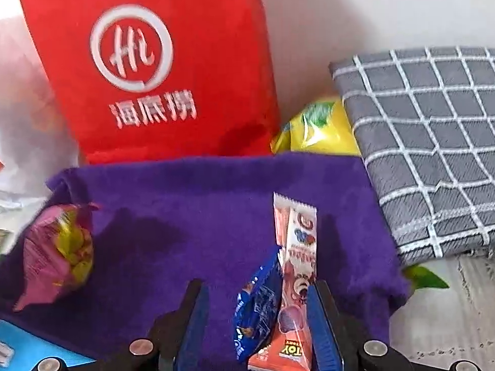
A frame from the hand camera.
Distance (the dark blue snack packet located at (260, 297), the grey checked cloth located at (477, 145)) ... 24.7 cm
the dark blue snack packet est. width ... 2.4 cm
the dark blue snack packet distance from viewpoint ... 17.1 cm
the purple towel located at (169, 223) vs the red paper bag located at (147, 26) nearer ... the red paper bag
